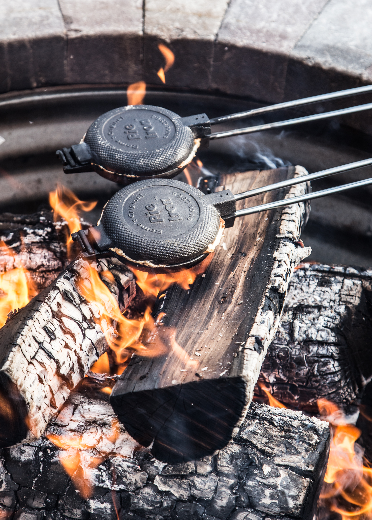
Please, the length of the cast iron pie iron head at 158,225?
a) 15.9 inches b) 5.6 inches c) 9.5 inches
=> b)
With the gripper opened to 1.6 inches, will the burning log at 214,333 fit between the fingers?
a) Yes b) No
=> b)
